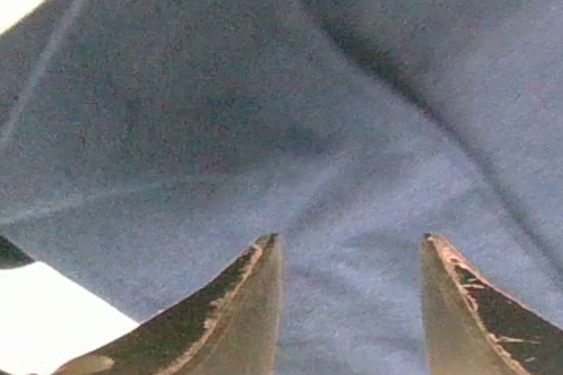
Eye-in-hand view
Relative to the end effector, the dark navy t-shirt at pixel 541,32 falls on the right.
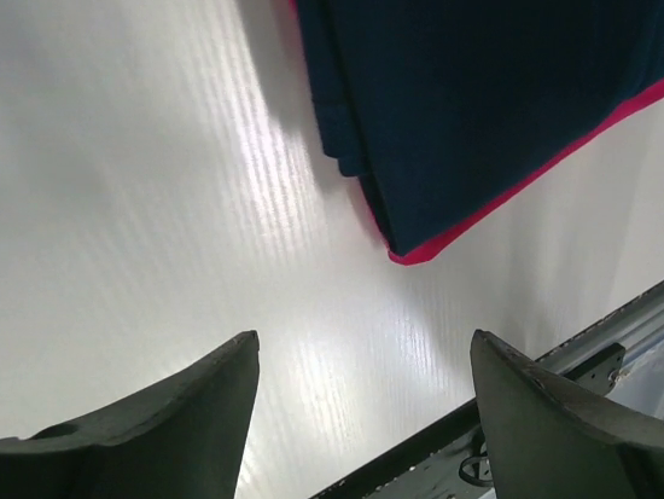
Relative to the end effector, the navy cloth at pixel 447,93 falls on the right.
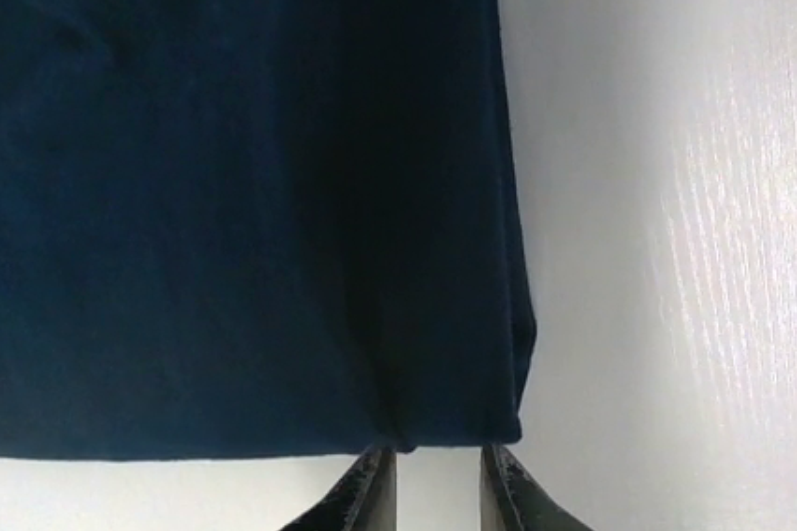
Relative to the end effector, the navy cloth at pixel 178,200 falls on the left.
